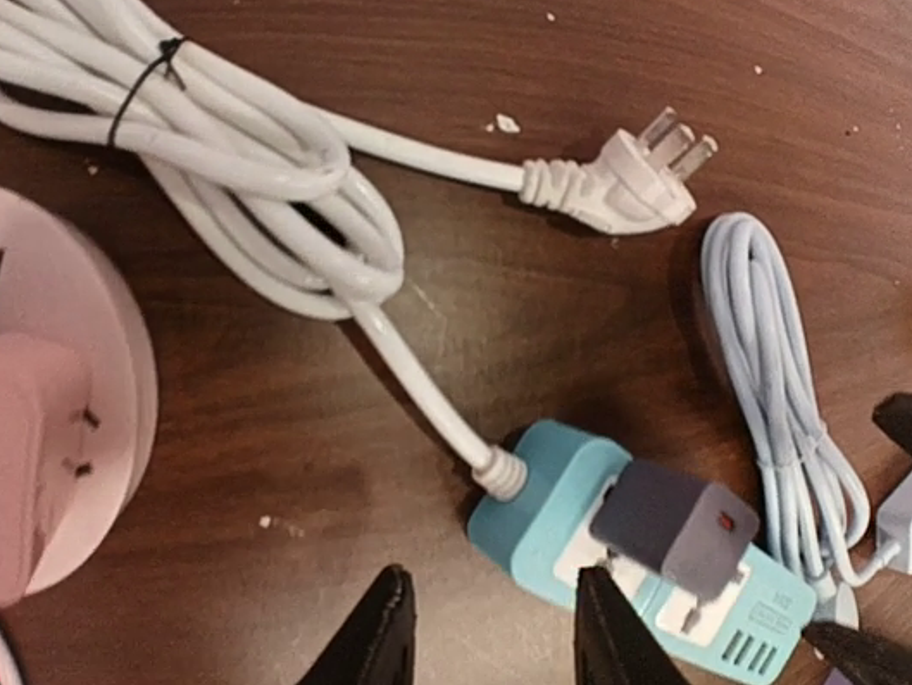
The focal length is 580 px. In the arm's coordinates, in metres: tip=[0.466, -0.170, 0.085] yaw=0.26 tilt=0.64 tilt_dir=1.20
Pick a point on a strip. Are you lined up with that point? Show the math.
Strip: at (552, 489)
Where the gripper would land, going straight down: (389, 489)
Gap right in the image ~ 0.038 m
Gap up in the image ~ 0.003 m
Image right, in the arm's axes = (cos(yaw), sin(yaw)) = (cos(0.26), sin(0.26)) = (0.966, 0.257)
Image up, in the arm's axes = (-sin(yaw), cos(yaw)) = (-0.257, 0.966)
Move = gap right * image right + gap up * image up = 0.038 * (0.966, 0.257) + 0.003 * (-0.257, 0.966) = (0.036, 0.013) m
Goal = tip + move = (0.466, -0.170) + (0.036, 0.013) = (0.502, -0.157) m
Length of the move = sqrt(0.036**2 + 0.013**2) = 0.038 m
Lined up (within 0.02 m)? 0.038 >= 0.02, so no
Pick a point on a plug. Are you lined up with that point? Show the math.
Plug: at (673, 527)
Where the gripper would land, going straight down: (389, 489)
Gap right in the image ~ 0.056 m
Gap up in the image ~ -0.003 m
Image right, in the arm's axes = (cos(yaw), sin(yaw)) = (cos(0.26), sin(0.26)) = (0.966, 0.257)
Image up, in the arm's axes = (-sin(yaw), cos(yaw)) = (-0.257, 0.966)
Move = gap right * image right + gap up * image up = 0.056 * (0.966, 0.257) + (-0.003) * (-0.257, 0.966) = (0.055, 0.011) m
Goal = tip + move = (0.466, -0.170) + (0.055, 0.011) = (0.521, -0.159) m
Length of the move = sqrt(0.055**2 + 0.011**2) = 0.056 m
Lined up (within 0.02 m)? 0.056 >= 0.02, so no
